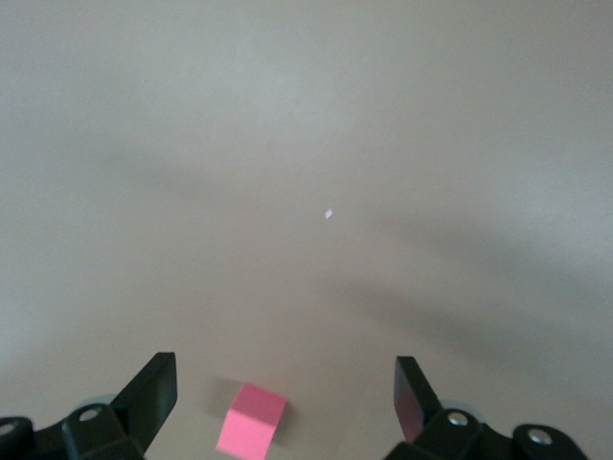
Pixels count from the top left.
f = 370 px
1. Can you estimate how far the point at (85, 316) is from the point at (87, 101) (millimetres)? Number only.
287
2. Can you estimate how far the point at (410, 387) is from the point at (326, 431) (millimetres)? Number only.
419
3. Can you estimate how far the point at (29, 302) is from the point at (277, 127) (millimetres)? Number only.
433
